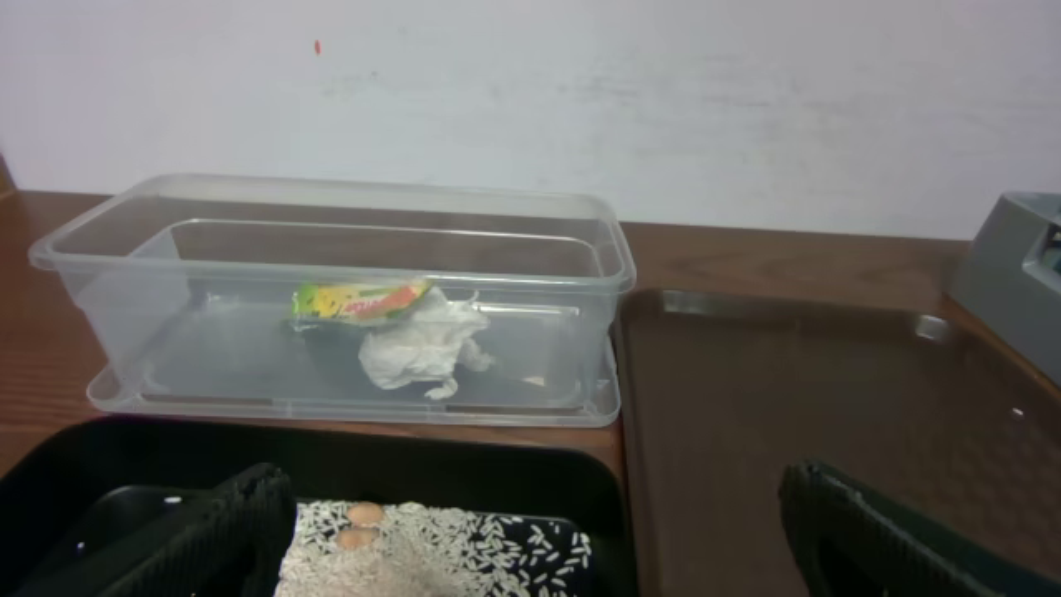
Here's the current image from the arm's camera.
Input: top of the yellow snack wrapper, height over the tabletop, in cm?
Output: 8.8 centimeters
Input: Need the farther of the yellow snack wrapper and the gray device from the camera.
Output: the gray device
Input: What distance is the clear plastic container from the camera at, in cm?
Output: 28.7 centimeters
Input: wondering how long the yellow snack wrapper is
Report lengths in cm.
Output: 6.9 centimeters
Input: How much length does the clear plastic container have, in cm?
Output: 29.7 centimeters
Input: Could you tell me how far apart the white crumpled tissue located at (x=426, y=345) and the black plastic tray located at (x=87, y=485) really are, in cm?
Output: 18.0 centimeters
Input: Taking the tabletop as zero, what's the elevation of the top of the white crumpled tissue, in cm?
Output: 7.3 centimeters
